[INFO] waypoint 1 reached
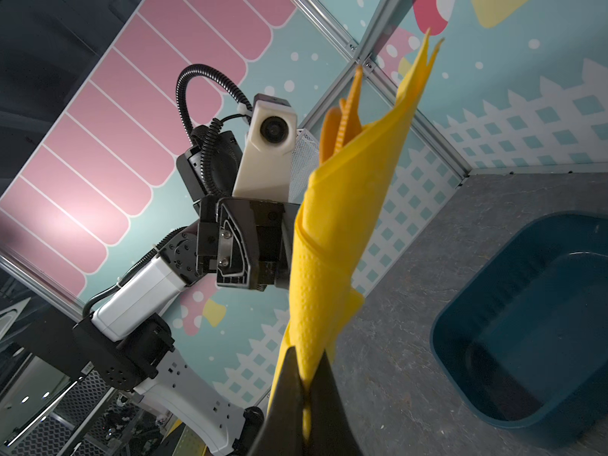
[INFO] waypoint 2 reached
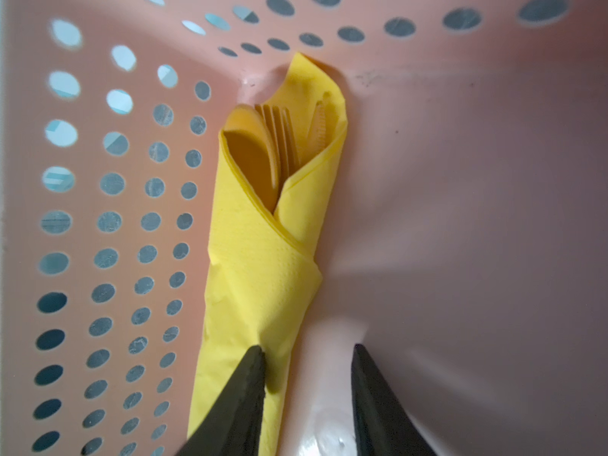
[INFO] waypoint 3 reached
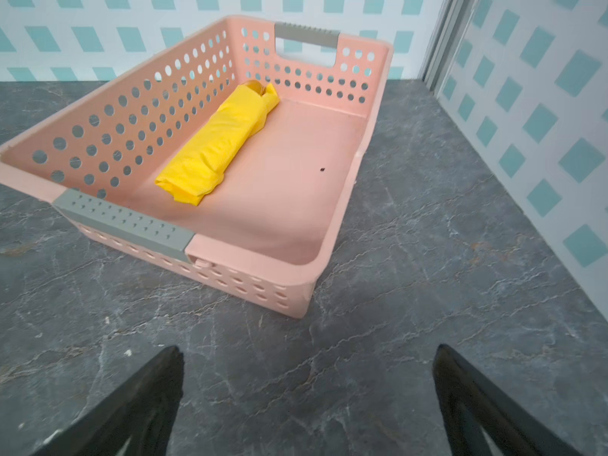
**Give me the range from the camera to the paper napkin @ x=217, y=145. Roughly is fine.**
25 cm

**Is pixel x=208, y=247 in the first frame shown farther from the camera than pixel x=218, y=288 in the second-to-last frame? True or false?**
true

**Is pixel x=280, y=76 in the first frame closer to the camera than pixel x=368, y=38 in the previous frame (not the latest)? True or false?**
false

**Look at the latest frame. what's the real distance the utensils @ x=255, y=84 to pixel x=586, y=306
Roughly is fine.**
39 cm

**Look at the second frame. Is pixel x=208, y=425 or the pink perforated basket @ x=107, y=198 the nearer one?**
pixel x=208, y=425

